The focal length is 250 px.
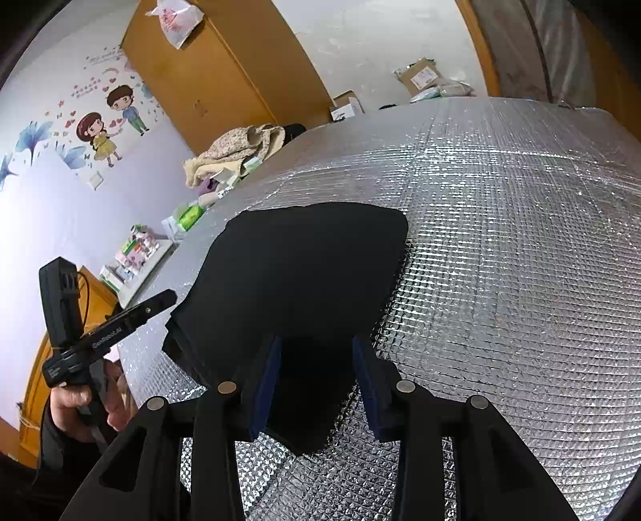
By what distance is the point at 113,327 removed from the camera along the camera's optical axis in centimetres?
16.0

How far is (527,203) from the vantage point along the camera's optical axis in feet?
0.494

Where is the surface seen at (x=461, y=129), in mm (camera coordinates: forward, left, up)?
(274, -210, 216)

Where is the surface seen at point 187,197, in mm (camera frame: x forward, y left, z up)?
(1493, 923, 544)

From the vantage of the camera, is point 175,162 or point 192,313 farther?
point 175,162

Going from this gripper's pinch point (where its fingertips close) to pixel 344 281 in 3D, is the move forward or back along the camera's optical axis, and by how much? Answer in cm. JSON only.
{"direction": "forward", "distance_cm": 3.8}

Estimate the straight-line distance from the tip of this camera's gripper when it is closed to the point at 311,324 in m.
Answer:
0.029

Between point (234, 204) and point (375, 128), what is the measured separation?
0.310 m

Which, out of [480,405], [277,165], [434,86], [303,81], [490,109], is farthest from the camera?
[303,81]

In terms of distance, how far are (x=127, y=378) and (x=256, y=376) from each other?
331 millimetres

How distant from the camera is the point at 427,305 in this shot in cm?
14.8

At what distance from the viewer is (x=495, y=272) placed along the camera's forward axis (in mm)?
135

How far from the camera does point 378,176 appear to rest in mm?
276

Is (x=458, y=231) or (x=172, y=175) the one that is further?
(x=172, y=175)

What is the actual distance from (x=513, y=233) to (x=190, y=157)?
186.8 centimetres

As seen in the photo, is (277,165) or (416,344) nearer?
(416,344)

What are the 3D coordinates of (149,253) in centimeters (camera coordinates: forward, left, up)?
(107.3, 89.6, 11.6)

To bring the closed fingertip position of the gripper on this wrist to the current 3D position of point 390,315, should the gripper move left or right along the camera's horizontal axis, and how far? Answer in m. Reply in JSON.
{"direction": "right", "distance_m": 0.045}

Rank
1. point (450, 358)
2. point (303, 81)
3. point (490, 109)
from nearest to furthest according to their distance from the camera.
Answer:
point (450, 358), point (490, 109), point (303, 81)

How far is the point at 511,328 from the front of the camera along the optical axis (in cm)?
10.9

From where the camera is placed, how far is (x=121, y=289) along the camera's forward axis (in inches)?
39.81

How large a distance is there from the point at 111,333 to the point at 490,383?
282mm

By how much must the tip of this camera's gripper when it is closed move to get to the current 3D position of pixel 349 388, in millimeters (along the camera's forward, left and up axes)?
(3, -16, -29)

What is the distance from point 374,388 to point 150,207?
1718mm

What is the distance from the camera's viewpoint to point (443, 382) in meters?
0.113

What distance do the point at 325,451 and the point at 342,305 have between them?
0.093 m

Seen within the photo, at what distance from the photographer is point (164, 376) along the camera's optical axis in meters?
0.219
